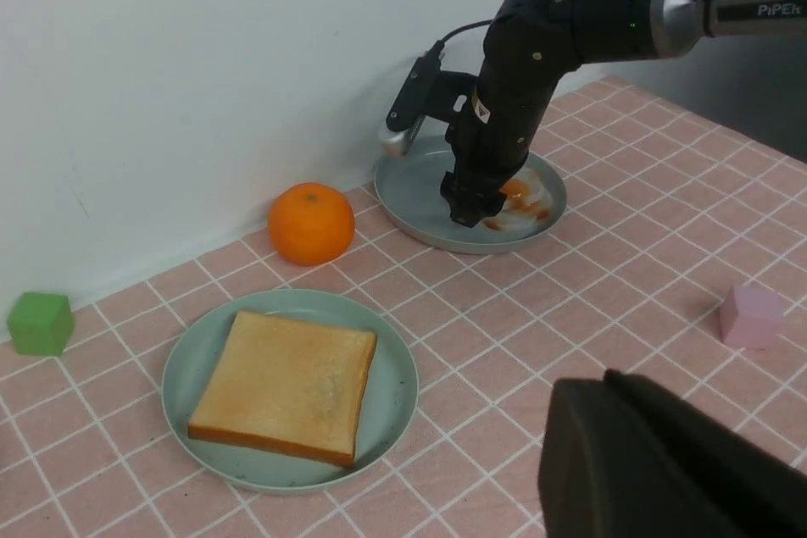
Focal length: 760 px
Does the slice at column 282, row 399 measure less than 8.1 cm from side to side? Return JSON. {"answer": false}
